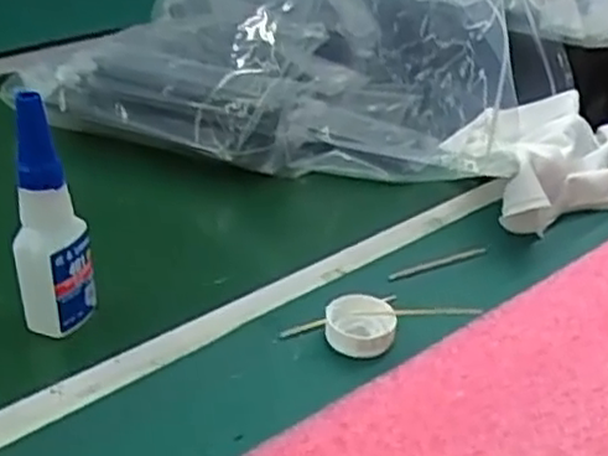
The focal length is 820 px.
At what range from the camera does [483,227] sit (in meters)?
0.448

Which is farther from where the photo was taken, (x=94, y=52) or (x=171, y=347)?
(x=94, y=52)

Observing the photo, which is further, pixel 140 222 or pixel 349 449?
pixel 140 222

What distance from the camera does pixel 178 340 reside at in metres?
0.362

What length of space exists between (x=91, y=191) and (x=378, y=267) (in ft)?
0.852

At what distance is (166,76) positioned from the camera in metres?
0.550

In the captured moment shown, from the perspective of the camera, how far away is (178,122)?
1.783ft

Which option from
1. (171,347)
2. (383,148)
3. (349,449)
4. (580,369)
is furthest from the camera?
(383,148)

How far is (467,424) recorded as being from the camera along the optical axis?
0.293 meters

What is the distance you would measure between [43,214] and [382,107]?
28.9 cm

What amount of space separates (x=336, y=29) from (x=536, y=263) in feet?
0.843

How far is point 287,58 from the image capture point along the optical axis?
22.99 inches

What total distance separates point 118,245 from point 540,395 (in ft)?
1.145

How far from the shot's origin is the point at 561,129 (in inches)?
19.61

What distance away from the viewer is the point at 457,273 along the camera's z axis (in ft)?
1.375

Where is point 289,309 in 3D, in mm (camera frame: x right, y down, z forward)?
(-7, 37, 374)

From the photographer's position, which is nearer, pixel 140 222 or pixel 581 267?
pixel 581 267

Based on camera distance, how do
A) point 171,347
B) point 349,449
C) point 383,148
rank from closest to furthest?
point 349,449, point 171,347, point 383,148

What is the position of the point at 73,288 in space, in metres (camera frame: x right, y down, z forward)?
(-0.106, 0.028, 0.376)

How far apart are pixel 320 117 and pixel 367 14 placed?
0.410 feet

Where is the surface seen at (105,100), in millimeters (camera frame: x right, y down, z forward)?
(-137, -88, 568)

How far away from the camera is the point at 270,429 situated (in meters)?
0.322

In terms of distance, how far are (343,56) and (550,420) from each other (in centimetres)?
37.6
